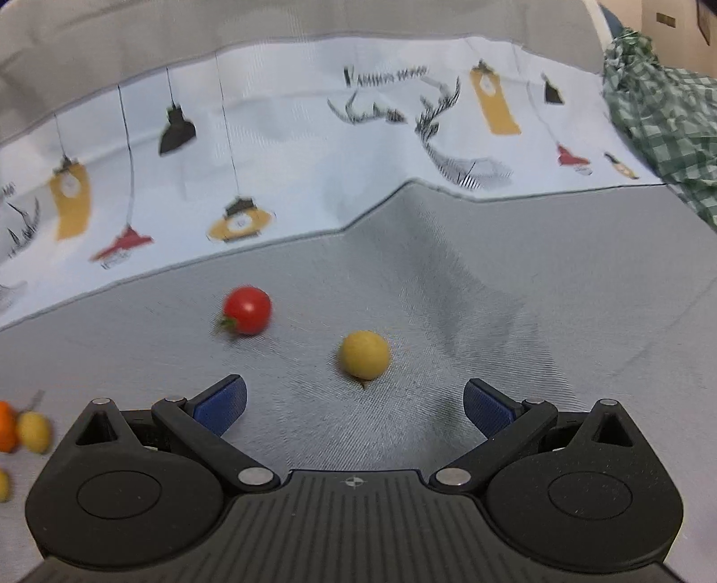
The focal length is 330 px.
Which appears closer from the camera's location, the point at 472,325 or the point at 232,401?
the point at 232,401

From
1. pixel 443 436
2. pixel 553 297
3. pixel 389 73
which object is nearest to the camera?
pixel 443 436

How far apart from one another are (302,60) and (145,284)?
34.2 centimetres

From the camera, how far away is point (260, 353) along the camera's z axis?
0.19 metres

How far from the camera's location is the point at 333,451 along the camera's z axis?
0.15 metres

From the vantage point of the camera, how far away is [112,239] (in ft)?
0.98

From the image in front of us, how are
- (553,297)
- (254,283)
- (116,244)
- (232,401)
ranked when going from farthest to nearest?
(116,244) > (254,283) > (553,297) > (232,401)

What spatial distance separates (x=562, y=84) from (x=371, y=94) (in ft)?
1.32

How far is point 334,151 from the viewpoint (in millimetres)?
358

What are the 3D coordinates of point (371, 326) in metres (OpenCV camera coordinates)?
(0.010, 0.016, 0.202)

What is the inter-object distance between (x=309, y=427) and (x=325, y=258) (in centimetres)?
13.5

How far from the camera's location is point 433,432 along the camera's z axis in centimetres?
15.2

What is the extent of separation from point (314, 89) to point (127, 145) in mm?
256

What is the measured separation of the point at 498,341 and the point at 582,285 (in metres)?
0.10

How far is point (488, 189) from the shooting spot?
0.33 m

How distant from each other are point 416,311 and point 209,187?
27.8 cm

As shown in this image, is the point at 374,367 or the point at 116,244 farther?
the point at 116,244

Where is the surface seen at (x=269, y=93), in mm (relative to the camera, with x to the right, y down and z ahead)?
(-109, -260, 356)

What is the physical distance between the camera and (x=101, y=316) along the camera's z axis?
0.725 feet

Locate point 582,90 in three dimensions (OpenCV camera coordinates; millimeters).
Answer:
(471, -436, 472)

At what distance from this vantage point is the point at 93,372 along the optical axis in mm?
181

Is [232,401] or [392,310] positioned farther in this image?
[392,310]

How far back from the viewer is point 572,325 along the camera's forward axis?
186 mm
